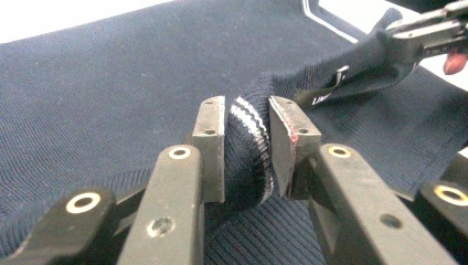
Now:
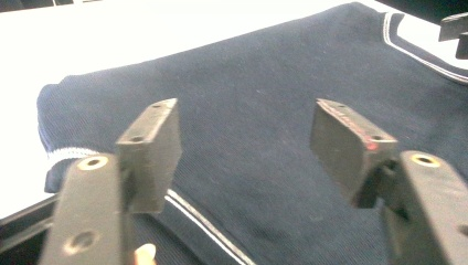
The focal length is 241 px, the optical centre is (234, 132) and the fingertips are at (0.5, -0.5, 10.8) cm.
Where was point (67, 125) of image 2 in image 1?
out of view
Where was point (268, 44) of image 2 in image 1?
[165, 20]
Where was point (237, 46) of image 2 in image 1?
[123, 24]
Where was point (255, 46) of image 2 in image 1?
[147, 24]
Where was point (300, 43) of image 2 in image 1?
[206, 18]
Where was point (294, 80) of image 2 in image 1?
[190, 59]
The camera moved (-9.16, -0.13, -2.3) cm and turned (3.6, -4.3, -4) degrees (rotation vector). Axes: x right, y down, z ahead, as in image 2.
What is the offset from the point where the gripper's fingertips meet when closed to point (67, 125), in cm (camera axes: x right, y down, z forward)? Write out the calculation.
In image 1: out of view, so can't triangulate
Depth by eye ~ 18.0 cm
Right of the camera = (x - centre x) * depth / focal length = (67 - 234) * 18.0 / 241 = -12.5 cm
Down from the camera = (y - centre y) * depth / focal length = (125 - 132) * 18.0 / 241 = -0.5 cm
From the fingertips = (right, down, depth) - fingertips = (-12.5, -0.5, 18.0) - (0.5, -0.5, 10.8) = (-13.0, 0.0, 7.2) cm
Would closing now pinch that exact spot? no
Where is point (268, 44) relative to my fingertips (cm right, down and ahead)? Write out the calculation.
In image 1: (165, 20)
Lens distortion: small
With the camera's turn undone = (165, 20) rotated by (-3.6, 4.3, 4) degrees = (193, 36)
Parallax in x = 193 - 268 = -75 px
Pixels from centre = 193 - 234 = -41 px
Depth = (focal length * move right - pixels from centre * move ahead) / parallax = (241 * (-9.16) - (-41) * (-2.3)) / (-75) = (-2207.56 - 94.3) / (-75) = -2301.86 / (-75) = 30.7 cm
Right of the camera = (x - centre x) * depth / focal length = (268 - 234) * 30.7 / 241 = 4.3 cm
Down from the camera = (y - centre y) * depth / focal length = (44 - 132) * 30.7 / 241 = -11.2 cm
From the fingertips = (right, down, depth) - fingertips = (4.3, -11.2, 30.7) - (0.5, -0.5, 10.8) = (3.8, -10.7, 19.9) cm
Would closing now pinch that exact spot? no
